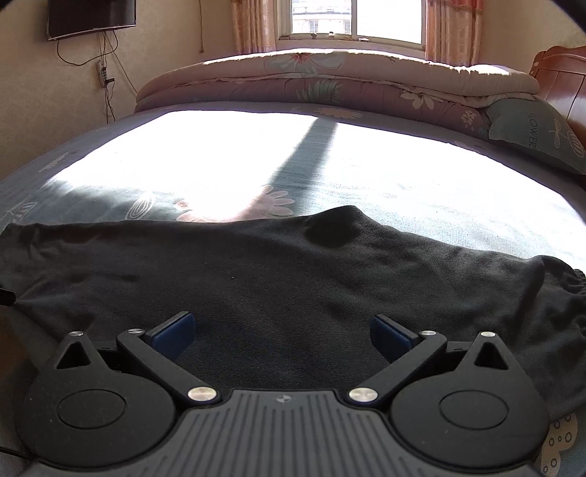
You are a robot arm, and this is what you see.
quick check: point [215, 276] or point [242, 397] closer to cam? point [242, 397]
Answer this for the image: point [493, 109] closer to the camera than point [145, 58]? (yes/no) Yes
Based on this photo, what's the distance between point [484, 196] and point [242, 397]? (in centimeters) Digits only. 44.3
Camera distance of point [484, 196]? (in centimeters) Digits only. 33.6
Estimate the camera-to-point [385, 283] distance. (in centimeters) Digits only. 20.7
